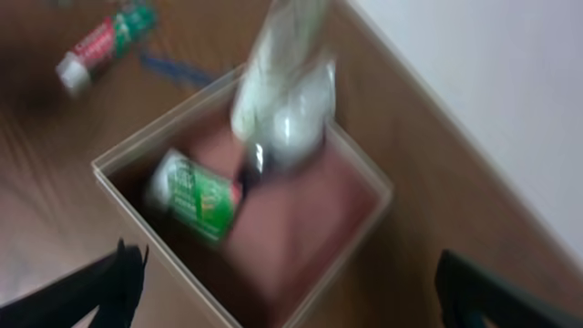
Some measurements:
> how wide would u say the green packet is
0.057 m.
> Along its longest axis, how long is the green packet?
0.091 m.
